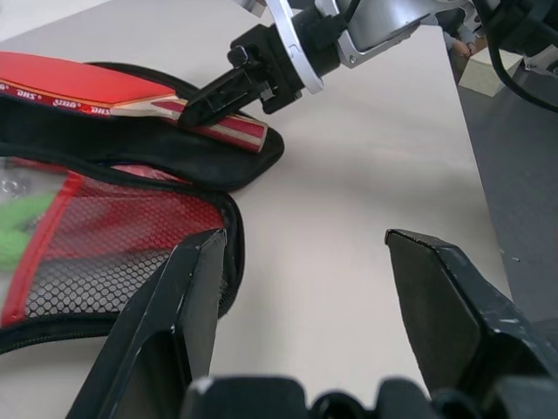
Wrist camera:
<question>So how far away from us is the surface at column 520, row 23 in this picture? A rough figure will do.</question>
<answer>About 202 mm.</answer>
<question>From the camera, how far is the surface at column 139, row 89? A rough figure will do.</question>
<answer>About 271 mm.</answer>
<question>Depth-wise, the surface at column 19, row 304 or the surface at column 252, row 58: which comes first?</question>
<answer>The surface at column 19, row 304.</answer>
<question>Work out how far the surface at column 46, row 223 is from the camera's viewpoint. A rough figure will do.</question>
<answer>About 197 mm.</answer>
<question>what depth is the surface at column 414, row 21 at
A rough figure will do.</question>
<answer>About 220 mm.</answer>
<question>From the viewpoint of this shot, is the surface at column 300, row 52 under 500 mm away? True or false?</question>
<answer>True.</answer>
